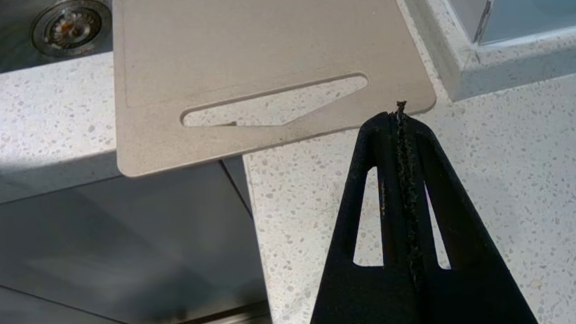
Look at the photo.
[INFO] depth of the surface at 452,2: 31.7 cm
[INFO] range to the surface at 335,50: 37.3 cm
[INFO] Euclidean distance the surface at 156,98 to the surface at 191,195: 11.5 cm
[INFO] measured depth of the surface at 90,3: 77.1 cm
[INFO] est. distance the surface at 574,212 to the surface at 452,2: 17.3 cm
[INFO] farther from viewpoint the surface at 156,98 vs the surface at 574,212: the surface at 156,98
